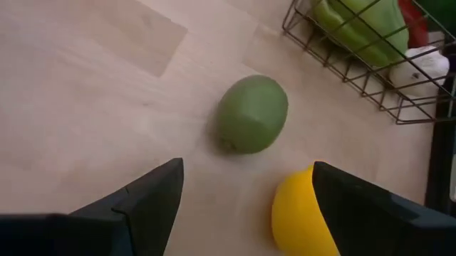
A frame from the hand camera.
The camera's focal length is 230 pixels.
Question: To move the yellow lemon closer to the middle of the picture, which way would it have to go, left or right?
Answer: Left.

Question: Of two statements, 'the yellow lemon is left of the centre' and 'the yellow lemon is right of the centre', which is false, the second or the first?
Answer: The first.

